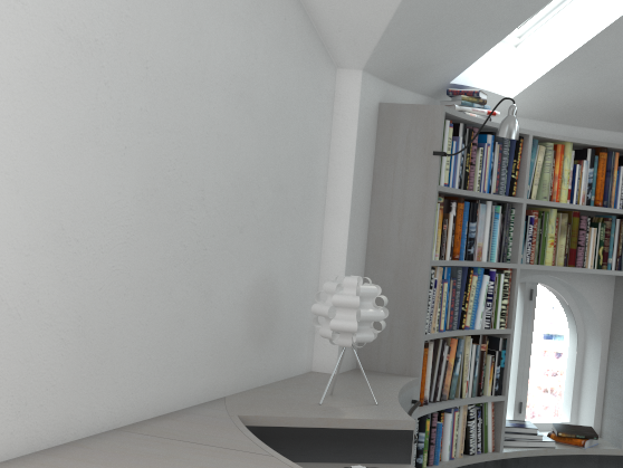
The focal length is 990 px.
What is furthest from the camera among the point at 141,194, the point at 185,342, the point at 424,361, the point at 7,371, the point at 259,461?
the point at 424,361

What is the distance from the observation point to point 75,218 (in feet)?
10.0

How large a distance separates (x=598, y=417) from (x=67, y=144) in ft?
14.6

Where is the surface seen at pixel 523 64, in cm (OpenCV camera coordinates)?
(124, -100, 577)

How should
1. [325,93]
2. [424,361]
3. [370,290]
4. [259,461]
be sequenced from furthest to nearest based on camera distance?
1. [424,361]
2. [325,93]
3. [370,290]
4. [259,461]

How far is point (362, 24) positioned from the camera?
4425 millimetres

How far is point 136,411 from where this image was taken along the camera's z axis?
3443 millimetres

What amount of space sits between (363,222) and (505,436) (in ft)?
5.96

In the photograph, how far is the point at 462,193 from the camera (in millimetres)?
5207

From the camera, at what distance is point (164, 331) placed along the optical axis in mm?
3569

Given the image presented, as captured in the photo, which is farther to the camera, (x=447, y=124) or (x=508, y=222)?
(x=508, y=222)

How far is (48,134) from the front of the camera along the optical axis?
2.91m

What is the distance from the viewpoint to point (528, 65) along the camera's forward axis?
5740mm

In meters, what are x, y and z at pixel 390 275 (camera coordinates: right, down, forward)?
(0.40, 0.21, 5.00)

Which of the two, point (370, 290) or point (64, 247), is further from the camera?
point (370, 290)

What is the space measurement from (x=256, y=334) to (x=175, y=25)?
1396 mm

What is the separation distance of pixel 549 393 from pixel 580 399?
2040 cm

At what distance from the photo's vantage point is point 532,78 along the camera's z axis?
5.72 meters

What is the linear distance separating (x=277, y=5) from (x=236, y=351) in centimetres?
144

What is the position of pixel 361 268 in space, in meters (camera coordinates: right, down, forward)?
(0.25, 0.18, 5.01)

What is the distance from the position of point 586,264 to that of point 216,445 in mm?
3463

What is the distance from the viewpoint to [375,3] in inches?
168

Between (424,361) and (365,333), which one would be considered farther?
(424,361)
